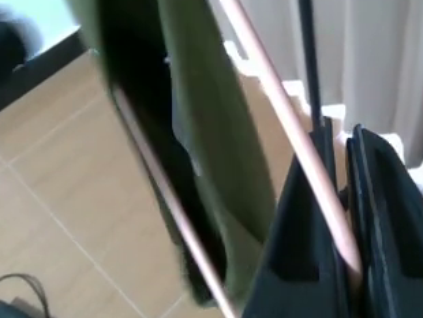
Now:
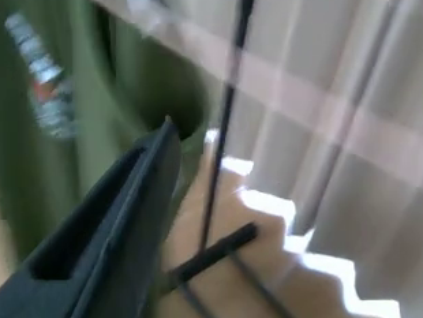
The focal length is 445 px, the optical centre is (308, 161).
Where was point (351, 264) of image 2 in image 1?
out of view
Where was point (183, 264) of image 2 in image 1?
hidden
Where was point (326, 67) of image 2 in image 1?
out of view
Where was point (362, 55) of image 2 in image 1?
out of view
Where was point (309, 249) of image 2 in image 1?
out of view
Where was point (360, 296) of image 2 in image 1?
out of view
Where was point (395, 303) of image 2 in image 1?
out of view
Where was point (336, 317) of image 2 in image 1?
out of view
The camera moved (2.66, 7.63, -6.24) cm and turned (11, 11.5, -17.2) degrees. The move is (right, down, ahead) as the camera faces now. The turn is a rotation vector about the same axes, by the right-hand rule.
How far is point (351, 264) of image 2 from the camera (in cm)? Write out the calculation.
In image 1: out of view, so can't triangulate
Depth by eye: about 114.4 cm
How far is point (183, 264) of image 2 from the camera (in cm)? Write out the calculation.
In image 1: hidden, so can't triangulate
Depth by eye: about 110.4 cm
